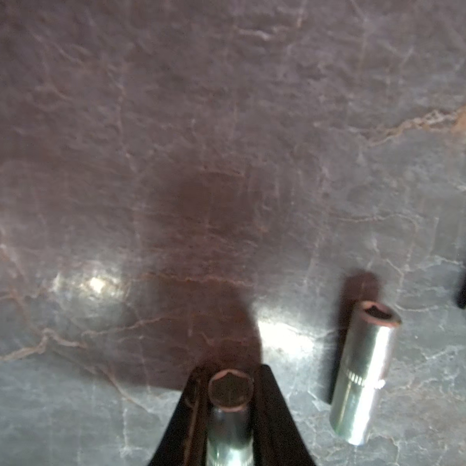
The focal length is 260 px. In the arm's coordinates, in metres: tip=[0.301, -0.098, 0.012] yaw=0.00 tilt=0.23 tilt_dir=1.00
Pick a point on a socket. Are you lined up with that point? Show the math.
Socket: pixel (231, 419)
Going straight down, the gripper lands at: (230, 379)
Gap right in the picture ≈ -0.001 m
Gap up in the picture ≈ 0.001 m
Picture right, in the arm's axes = (cos(yaw), sin(yaw)) = (cos(0.00), sin(0.00)) = (1.000, 0.000)
Picture up, in the arm's axes = (-sin(yaw), cos(yaw)) = (0.000, 1.000)
Move = gap right × picture right + gap up × picture up = -0.001 × (1.000, 0.000) + 0.001 × (0.000, 1.000) = (-0.001, 0.001) m
Target = tip + move = (0.301, -0.098) + (-0.001, 0.001) = (0.300, -0.097) m
Distance to move = √((-0.001)² + 0.001²) = 0.001 m
Lined up (within 0.02 m)? 0.001 < 0.02, so yes
